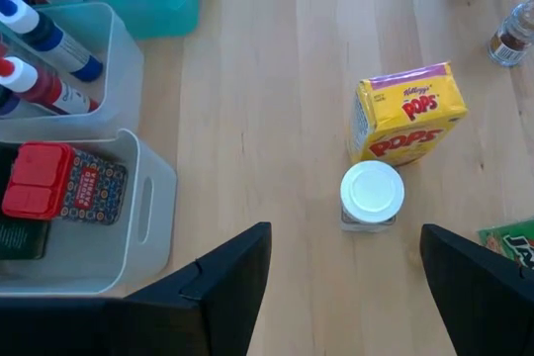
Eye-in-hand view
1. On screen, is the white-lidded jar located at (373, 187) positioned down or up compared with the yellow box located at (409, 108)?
down
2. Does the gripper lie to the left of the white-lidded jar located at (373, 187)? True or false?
True.
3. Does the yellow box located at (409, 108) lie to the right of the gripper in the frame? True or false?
True.
